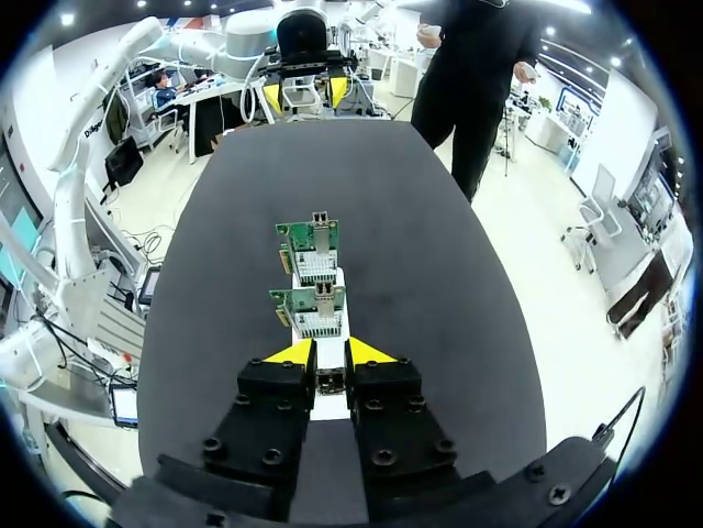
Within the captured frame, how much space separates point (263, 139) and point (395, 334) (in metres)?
0.669

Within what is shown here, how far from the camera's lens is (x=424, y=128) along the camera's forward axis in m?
0.975

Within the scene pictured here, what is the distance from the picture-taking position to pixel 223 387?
26.2 cm

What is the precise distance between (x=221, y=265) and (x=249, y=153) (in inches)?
15.24

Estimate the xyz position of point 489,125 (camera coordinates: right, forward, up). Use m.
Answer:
(0.677, 0.759, 0.591)

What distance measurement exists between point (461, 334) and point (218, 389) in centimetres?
36.6

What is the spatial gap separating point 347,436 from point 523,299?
59.12 inches

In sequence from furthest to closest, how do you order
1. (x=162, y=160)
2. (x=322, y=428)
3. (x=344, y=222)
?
(x=162, y=160), (x=344, y=222), (x=322, y=428)

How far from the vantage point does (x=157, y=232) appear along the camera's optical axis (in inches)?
57.40

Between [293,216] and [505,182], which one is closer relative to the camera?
[293,216]

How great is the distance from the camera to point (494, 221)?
1524mm

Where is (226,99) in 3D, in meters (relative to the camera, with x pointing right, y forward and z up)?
(-1.130, 1.743, 1.590)

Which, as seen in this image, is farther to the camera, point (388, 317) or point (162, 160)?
point (162, 160)

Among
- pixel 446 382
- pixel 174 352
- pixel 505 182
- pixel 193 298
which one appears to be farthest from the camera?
pixel 505 182

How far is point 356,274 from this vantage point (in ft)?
1.204

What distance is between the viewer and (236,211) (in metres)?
0.456

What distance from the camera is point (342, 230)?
420mm

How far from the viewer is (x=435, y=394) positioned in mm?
255

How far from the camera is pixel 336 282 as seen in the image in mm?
350

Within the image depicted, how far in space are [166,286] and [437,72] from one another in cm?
121.2

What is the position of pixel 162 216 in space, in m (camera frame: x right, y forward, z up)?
(-1.531, 1.564, 0.356)

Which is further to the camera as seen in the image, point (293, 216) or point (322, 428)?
point (293, 216)

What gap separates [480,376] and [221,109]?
2609mm
